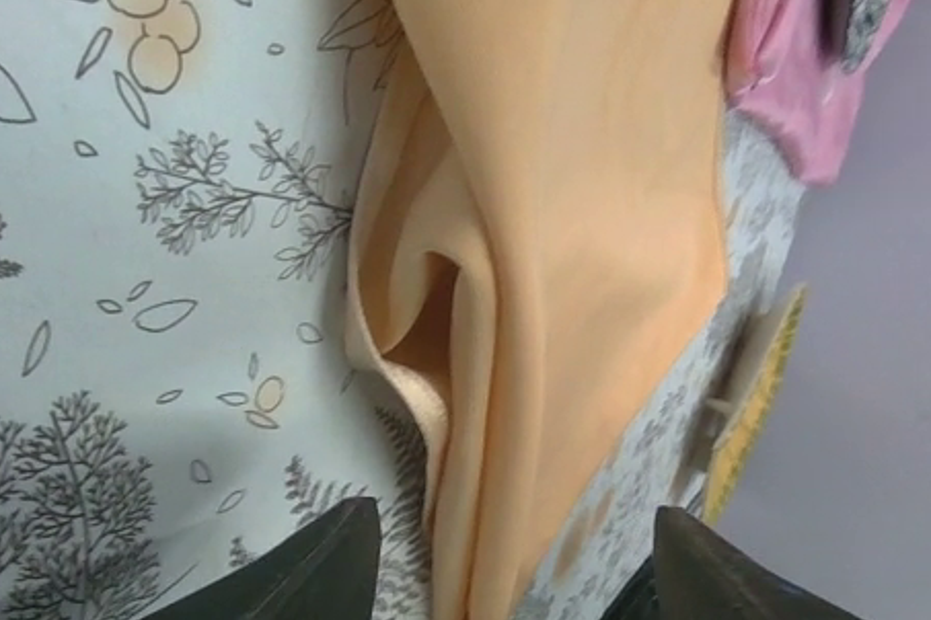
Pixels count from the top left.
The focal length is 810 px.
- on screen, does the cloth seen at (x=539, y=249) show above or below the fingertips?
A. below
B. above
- B. above
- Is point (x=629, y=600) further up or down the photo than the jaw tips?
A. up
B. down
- B. down
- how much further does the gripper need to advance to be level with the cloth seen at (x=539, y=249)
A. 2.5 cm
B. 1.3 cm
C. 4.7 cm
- C. 4.7 cm
